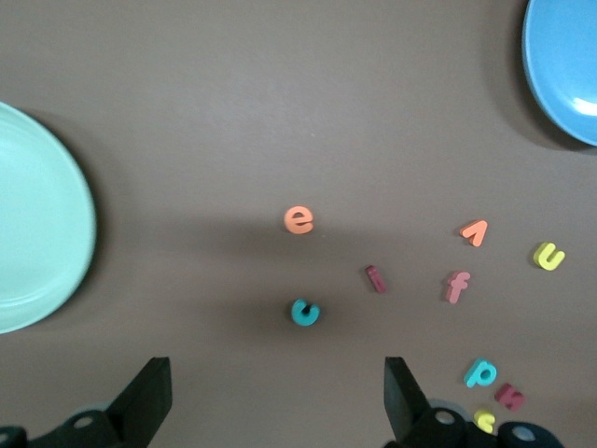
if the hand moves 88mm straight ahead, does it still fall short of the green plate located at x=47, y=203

Yes.

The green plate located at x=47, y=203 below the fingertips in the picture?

No.

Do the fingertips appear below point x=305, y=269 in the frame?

Yes.

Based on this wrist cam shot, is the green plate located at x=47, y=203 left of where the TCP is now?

Yes.

